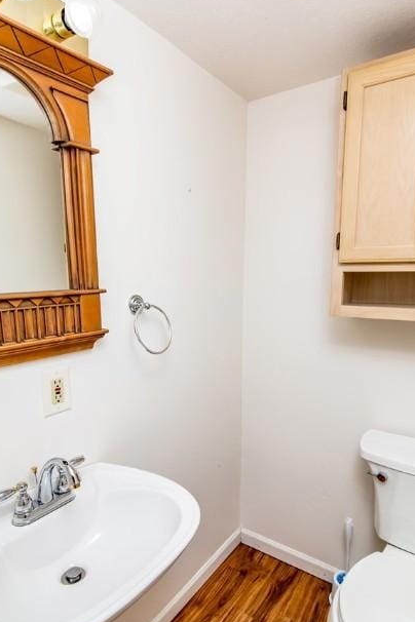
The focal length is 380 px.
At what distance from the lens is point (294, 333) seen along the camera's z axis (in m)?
1.80

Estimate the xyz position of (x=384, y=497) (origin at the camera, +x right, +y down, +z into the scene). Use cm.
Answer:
(68, 72, 140)

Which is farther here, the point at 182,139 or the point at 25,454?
the point at 182,139

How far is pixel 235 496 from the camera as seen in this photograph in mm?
2011

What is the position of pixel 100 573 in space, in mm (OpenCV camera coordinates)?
(-285, 699, 981)

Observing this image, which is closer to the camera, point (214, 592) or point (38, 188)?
point (38, 188)

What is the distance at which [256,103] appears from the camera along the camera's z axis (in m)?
1.86

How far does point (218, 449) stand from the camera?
185 centimetres

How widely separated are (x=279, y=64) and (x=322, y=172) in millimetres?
442

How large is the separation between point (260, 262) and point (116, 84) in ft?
3.14

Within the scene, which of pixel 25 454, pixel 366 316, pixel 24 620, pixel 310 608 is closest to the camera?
pixel 24 620

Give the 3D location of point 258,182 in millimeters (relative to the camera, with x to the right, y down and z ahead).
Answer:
(248, -615, 1879)

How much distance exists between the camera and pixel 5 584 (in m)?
0.85

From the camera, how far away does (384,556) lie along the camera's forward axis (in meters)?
1.31

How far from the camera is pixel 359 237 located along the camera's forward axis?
1.34 metres

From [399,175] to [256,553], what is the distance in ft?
6.35

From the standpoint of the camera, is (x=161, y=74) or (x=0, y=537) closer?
(x=0, y=537)

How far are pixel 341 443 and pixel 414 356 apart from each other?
52 centimetres

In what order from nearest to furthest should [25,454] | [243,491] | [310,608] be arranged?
[25,454] < [310,608] < [243,491]

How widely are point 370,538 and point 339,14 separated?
6.64ft

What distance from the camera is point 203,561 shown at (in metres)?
1.79

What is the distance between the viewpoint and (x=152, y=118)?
4.60ft

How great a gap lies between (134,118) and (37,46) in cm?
38
